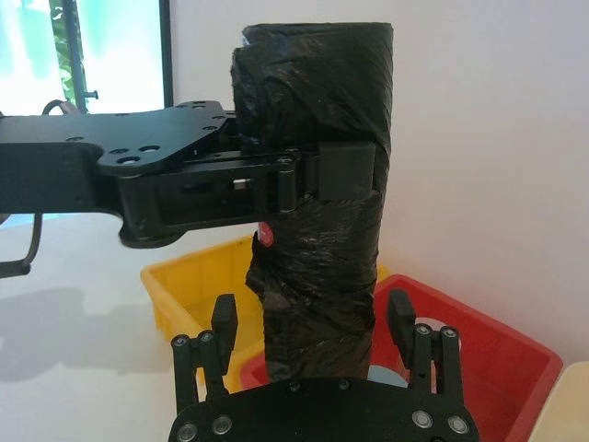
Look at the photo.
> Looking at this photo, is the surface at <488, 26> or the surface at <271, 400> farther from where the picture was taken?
the surface at <488, 26>
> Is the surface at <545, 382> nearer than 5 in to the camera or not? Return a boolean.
false
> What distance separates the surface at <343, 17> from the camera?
19.2 in
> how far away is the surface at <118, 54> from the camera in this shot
45.7 in
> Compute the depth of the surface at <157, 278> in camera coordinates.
16.1 in
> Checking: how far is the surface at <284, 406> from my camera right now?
4.1 in
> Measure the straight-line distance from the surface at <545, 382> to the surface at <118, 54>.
52.8 in
